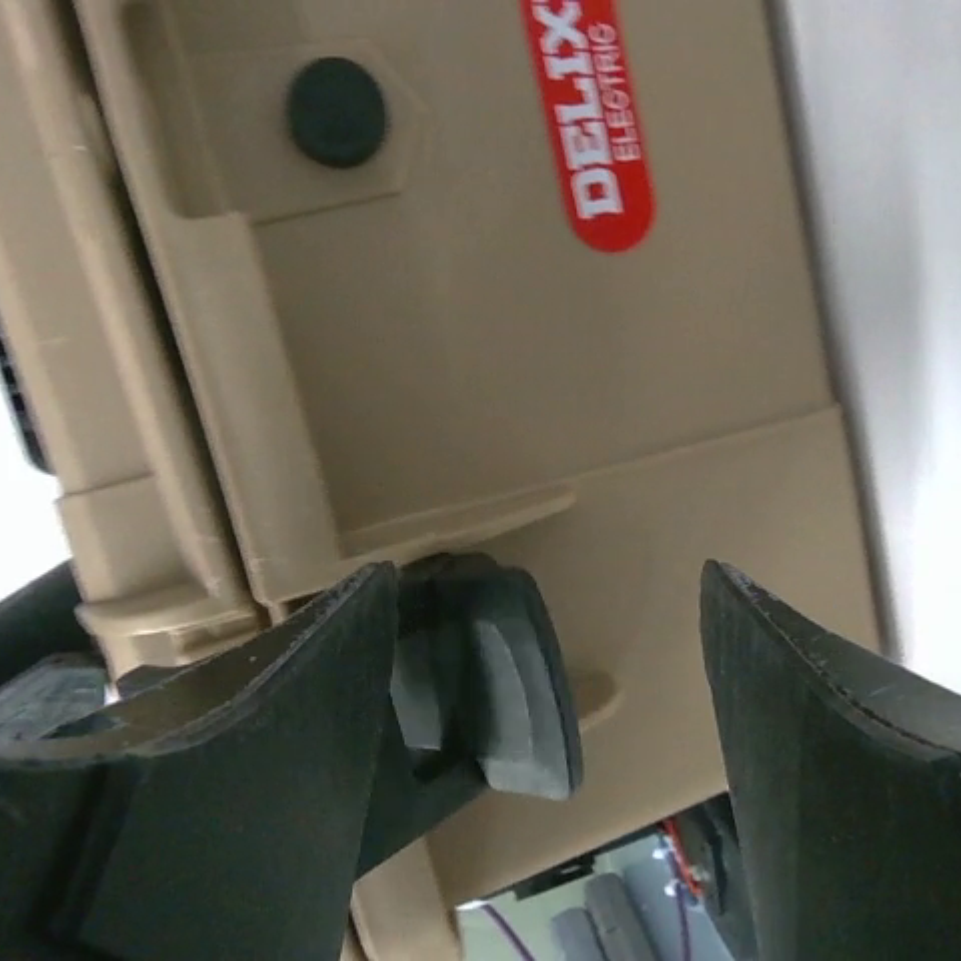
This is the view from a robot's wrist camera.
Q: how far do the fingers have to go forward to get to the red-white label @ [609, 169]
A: The red-white label @ [609, 169]: 5 in.
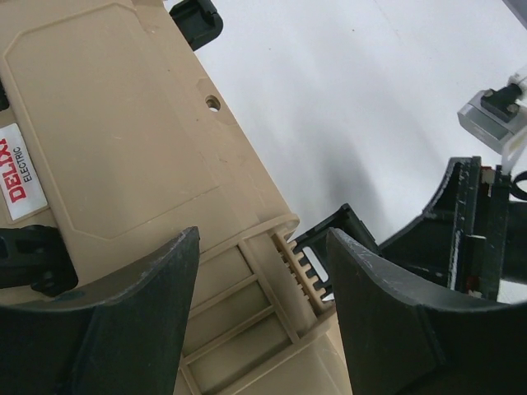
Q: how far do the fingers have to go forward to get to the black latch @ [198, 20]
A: The black latch @ [198, 20]: 9 in.
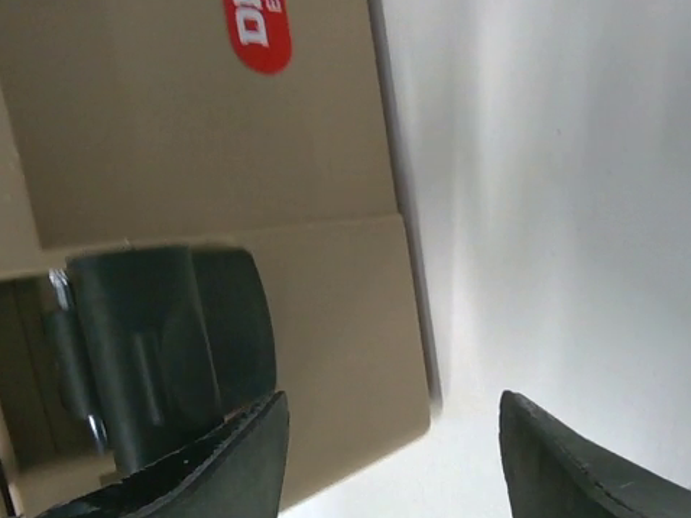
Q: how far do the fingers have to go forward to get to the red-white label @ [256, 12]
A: The red-white label @ [256, 12]: 5 in.
